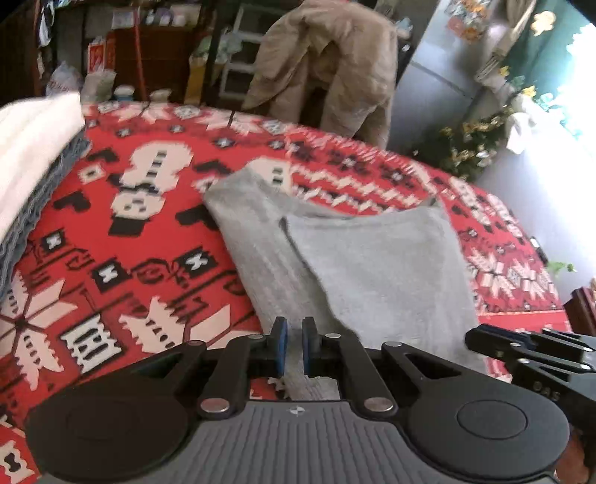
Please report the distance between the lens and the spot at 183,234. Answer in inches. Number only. 8.3
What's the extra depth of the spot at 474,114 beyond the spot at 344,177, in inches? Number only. 35.7
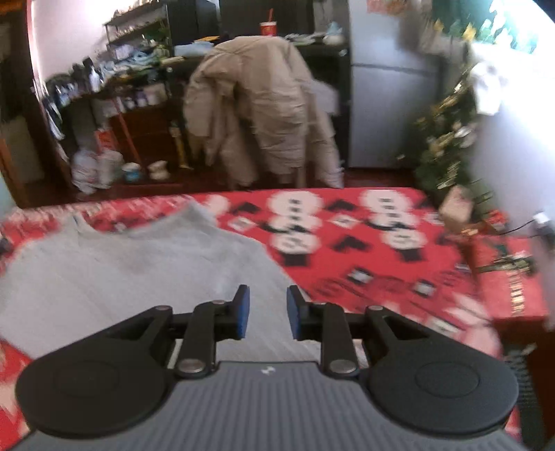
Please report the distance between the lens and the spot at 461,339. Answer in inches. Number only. 6.2
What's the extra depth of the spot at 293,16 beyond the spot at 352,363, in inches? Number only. 47.4
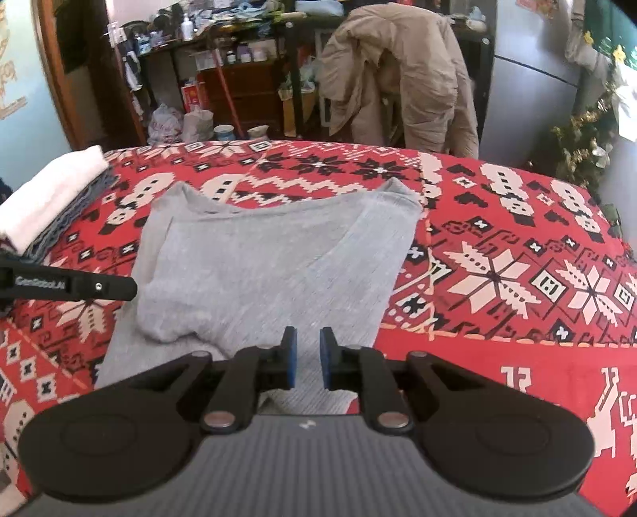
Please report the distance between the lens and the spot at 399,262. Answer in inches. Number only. 9.0
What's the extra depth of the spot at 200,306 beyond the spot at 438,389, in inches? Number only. 5.3
